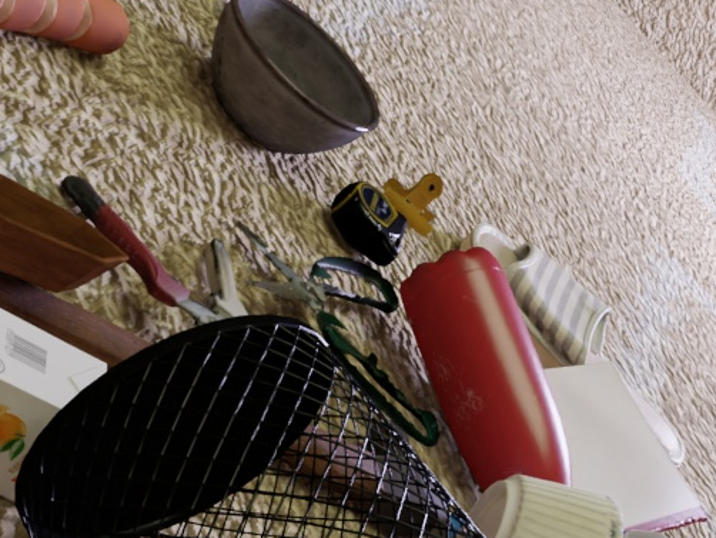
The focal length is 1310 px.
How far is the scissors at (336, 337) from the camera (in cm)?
86.1
